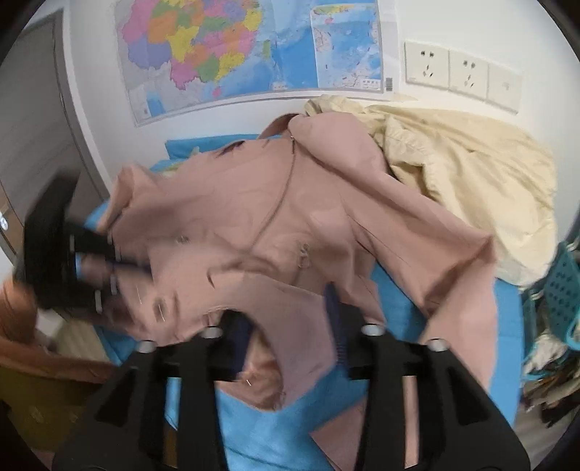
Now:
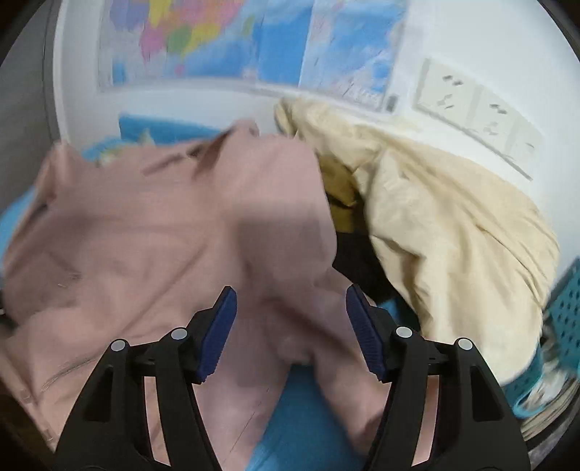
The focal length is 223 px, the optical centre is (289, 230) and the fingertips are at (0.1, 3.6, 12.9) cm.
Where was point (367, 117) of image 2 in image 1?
[374, 99]
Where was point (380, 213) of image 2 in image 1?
[393, 150]
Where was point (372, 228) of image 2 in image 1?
[390, 160]
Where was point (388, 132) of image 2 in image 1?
[392, 106]
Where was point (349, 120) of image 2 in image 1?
[361, 103]
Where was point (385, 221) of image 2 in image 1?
[397, 154]
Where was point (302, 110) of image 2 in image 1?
[327, 103]
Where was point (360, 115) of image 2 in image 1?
[368, 99]
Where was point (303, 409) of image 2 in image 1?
[388, 286]
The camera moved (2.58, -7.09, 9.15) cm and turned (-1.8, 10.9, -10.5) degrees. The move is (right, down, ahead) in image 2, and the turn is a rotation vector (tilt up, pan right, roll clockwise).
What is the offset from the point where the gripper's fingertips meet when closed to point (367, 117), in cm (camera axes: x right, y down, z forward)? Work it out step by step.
Same point in image 1: (374, 99)
Lens distortion: too large to triangulate
Estimated depth ≈ 27.1 cm
Right of the camera ≈ 11.0 cm
Down from the camera ≈ -16.0 cm
Offset = (right, down, depth) - fingertips = (11.0, -16.0, 27.1) - (0.1, 3.6, 12.9) = (10.9, -19.6, 14.2) cm
Between the fingers? no
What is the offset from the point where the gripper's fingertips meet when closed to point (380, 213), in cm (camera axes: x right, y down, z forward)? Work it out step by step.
Same point in image 1: (393, 150)
Lens distortion: too large to triangulate
Estimated depth ≈ 17.1 cm
Right of the camera ≈ 7.5 cm
Down from the camera ≈ -1.4 cm
Offset = (right, down, depth) - fingertips = (7.5, -1.4, 17.1) - (0.1, 3.6, 12.9) = (7.4, -5.0, 4.2) cm
Between the fingers? no
